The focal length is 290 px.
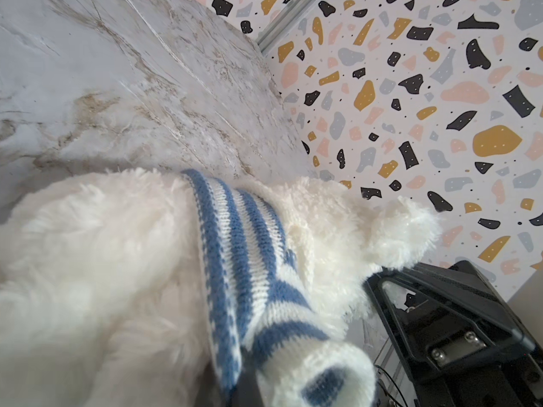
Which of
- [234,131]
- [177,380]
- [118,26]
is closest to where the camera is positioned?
[177,380]

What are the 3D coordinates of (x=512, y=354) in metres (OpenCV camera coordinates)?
(0.130, 0.078, 0.181)

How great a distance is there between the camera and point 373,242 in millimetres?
166

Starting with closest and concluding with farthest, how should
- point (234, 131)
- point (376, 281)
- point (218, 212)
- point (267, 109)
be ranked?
point (218, 212) → point (376, 281) → point (234, 131) → point (267, 109)

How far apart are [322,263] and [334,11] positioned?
740 millimetres

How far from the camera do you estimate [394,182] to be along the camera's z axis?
2.248 ft

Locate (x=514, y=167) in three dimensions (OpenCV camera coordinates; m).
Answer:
(0.434, -0.061, 0.602)

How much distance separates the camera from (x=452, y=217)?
0.643 m

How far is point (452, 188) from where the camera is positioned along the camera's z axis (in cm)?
64.2

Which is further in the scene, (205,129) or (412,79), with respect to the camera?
(412,79)

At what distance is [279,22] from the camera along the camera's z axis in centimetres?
75.8

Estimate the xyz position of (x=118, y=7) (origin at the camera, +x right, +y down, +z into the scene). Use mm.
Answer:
(-204, -242, 351)

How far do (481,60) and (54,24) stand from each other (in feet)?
2.334

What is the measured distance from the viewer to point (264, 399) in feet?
0.279

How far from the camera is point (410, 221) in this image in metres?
0.168

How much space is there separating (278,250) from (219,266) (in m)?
0.031

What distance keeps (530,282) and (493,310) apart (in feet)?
0.148

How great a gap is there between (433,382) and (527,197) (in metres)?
0.546

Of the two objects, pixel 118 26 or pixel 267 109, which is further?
pixel 267 109

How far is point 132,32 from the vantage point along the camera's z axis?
0.354 m

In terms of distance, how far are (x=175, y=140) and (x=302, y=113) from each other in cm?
49.7

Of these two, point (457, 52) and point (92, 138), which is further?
point (457, 52)

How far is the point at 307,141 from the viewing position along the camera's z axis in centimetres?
76.5
